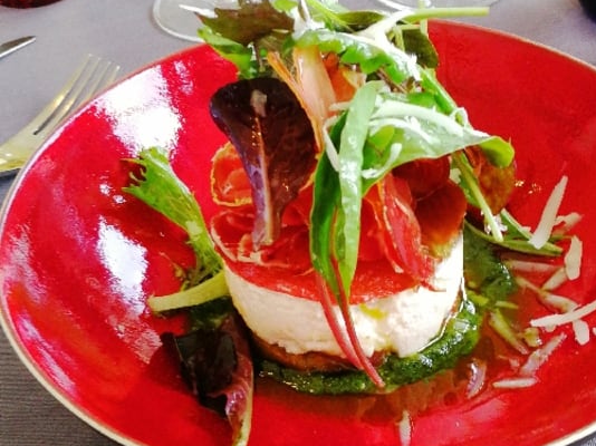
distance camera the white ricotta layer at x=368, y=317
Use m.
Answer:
0.450 m
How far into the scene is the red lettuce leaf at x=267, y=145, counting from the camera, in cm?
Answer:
41.8 cm
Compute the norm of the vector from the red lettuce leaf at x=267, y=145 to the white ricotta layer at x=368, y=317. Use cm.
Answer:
7.1 cm
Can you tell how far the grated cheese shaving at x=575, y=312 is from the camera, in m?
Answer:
0.463 m
